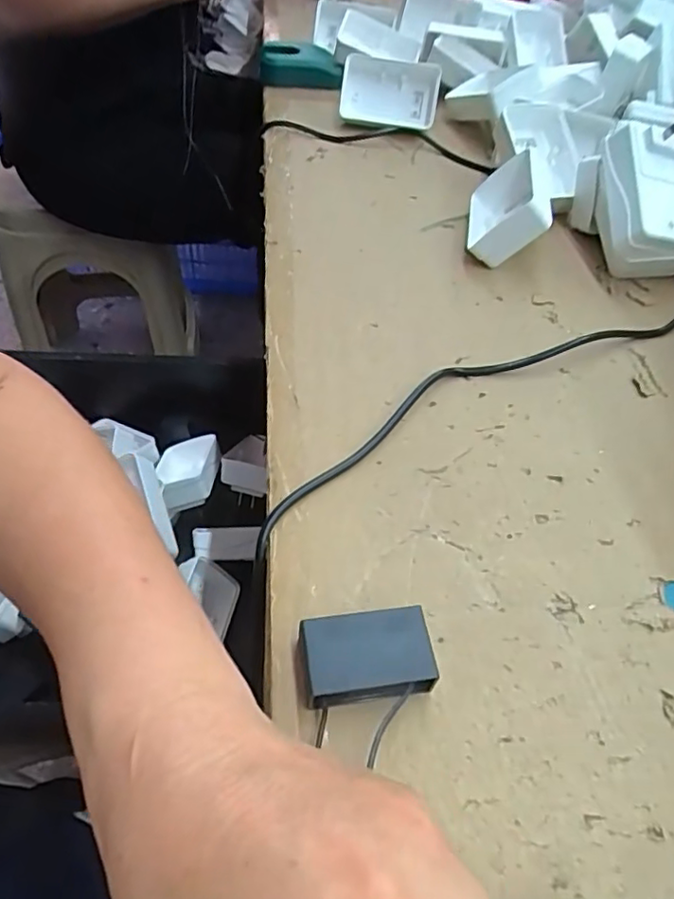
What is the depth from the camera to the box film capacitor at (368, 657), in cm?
22.6
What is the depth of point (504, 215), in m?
0.419
